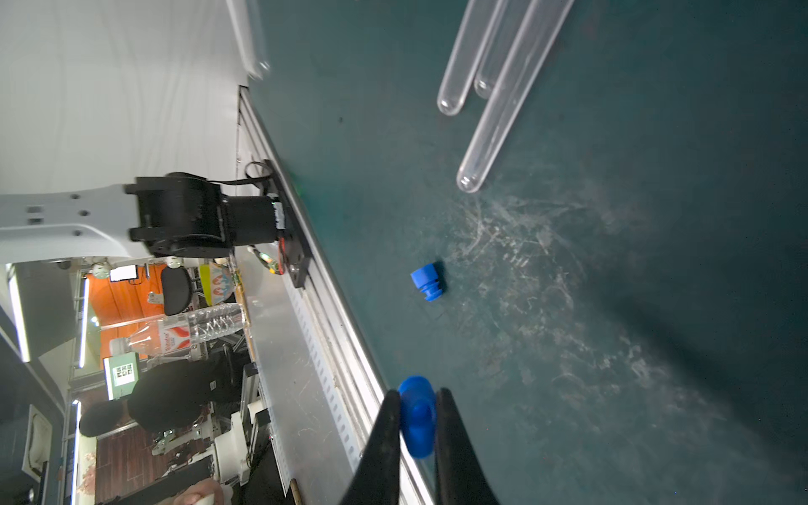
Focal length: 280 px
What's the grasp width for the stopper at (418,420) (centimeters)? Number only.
1.1
